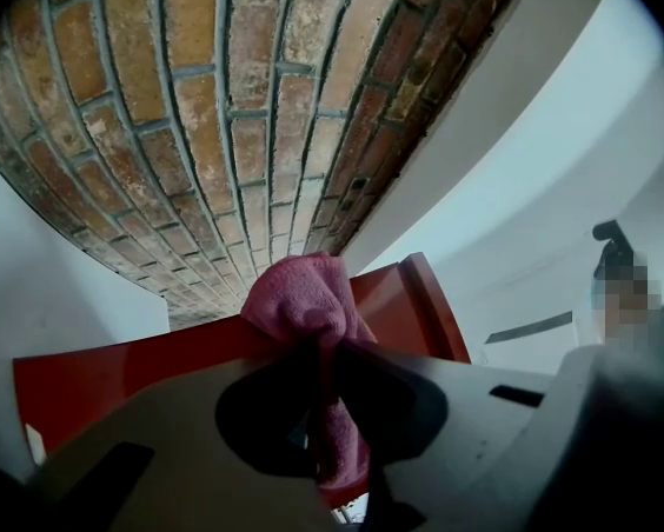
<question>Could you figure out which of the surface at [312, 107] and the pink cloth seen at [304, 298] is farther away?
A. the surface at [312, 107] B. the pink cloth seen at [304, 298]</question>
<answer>A. the surface at [312, 107]</answer>
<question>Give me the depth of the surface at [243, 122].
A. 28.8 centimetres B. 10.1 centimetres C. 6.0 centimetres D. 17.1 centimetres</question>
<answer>D. 17.1 centimetres</answer>
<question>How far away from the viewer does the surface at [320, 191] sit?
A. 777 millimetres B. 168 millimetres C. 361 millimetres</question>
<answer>C. 361 millimetres</answer>
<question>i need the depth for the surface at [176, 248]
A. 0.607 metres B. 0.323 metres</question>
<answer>B. 0.323 metres</answer>
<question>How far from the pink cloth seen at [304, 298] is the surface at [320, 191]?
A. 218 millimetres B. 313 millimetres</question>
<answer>B. 313 millimetres</answer>
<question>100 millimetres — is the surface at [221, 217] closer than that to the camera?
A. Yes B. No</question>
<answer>B. No</answer>
